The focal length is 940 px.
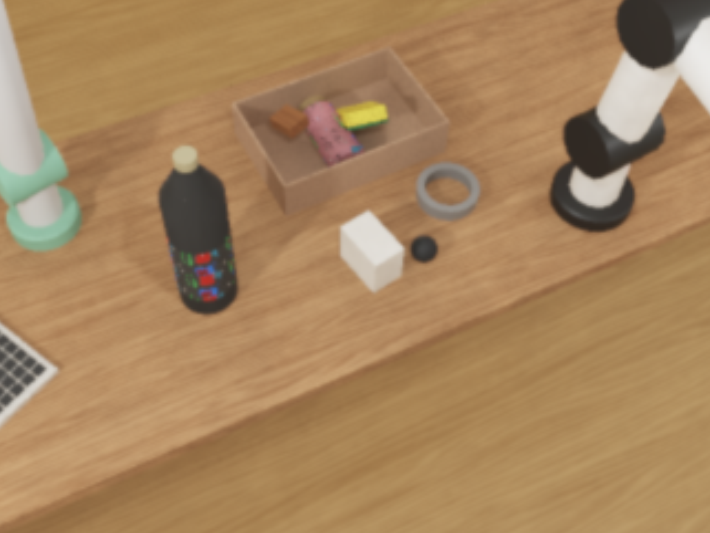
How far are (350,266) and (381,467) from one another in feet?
2.904

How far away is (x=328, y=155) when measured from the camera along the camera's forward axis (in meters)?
1.509

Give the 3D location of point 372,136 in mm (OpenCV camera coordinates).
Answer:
(31, -224, 1594)

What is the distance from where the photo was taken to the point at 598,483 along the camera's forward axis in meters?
2.192

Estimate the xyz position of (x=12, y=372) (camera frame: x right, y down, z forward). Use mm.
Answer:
(-474, 146, 1315)

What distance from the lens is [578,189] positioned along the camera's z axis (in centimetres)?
147.3

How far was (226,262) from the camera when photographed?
51.78 inches

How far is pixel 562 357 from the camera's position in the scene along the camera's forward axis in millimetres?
2370

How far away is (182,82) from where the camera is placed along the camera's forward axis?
2868mm

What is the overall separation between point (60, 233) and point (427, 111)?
62.5 centimetres

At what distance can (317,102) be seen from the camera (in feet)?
5.082

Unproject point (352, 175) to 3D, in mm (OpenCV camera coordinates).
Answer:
(-3, -146, 1502)

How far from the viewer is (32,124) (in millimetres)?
1254

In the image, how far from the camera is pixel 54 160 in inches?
52.85
